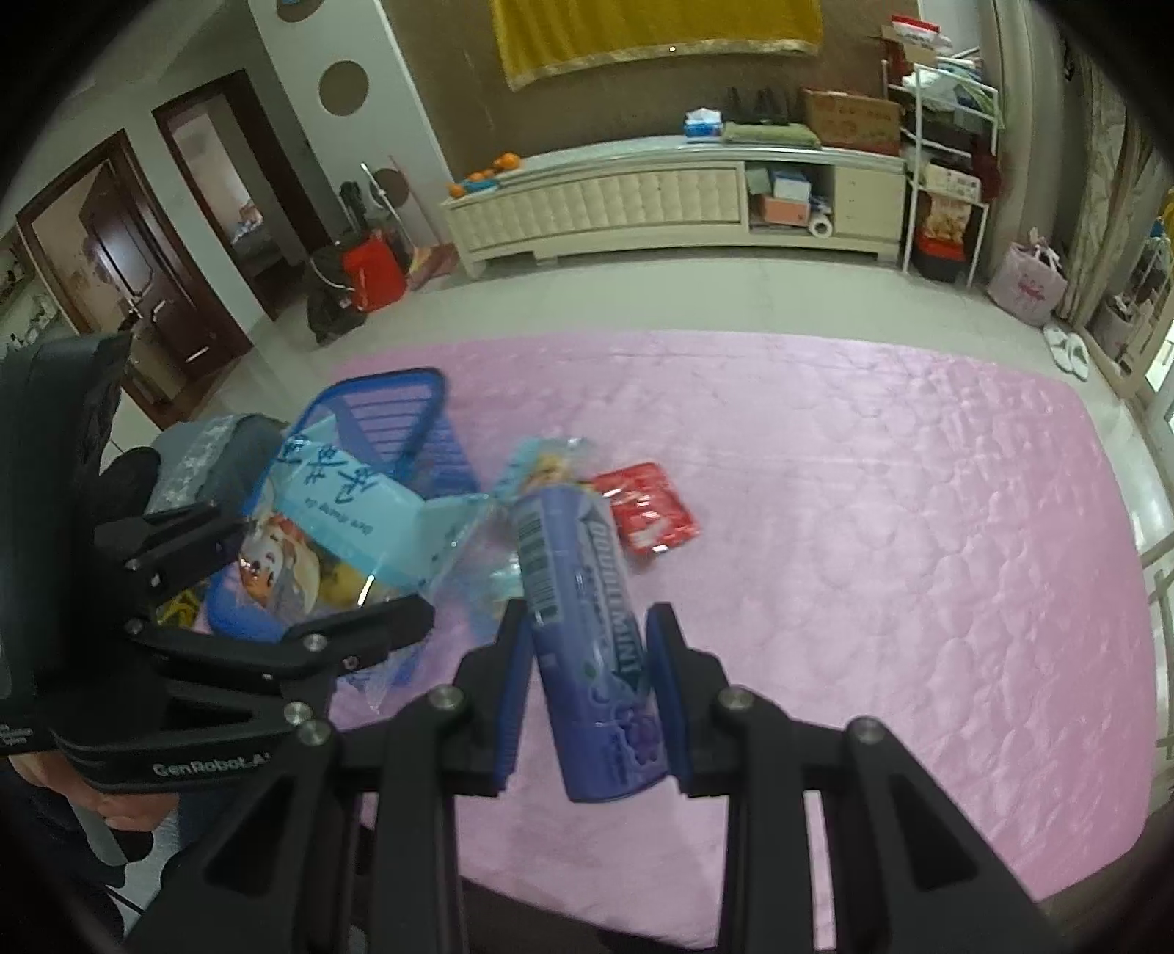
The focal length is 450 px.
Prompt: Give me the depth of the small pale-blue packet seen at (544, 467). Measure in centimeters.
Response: Roughly 36.9 cm from the viewpoint.

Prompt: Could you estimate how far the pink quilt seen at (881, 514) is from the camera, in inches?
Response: Depth: 12.0 in.

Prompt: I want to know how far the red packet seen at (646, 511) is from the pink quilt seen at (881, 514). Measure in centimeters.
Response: Close to 19.5 cm.

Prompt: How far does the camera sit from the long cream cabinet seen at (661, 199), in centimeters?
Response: Roughly 126.4 cm from the viewpoint.

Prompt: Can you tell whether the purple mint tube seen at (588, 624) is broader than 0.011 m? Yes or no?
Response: Yes.

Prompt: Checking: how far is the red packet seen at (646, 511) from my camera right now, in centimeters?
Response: Roughly 35.4 cm from the viewpoint.

